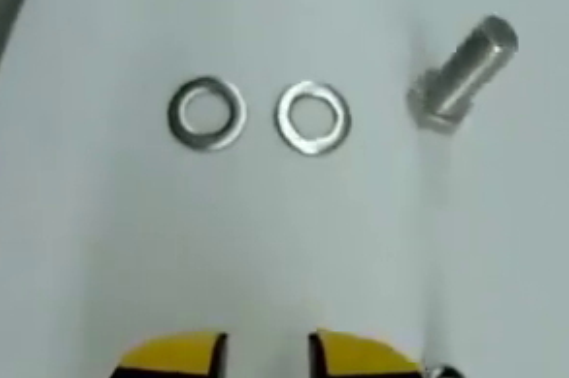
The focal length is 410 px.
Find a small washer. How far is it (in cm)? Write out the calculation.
Pixel: (301, 92)
Edges: (276, 118), (350, 118)
Span in pixels = 350 − 276 = 74 px
Physical span ≈ 3.5 cm
Depth = focal length × physical span ÷ span in pixels = 410 × 3.5 ÷ 74 = 19.4 cm
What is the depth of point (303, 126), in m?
0.186
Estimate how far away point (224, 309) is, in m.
0.159
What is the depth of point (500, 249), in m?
0.170
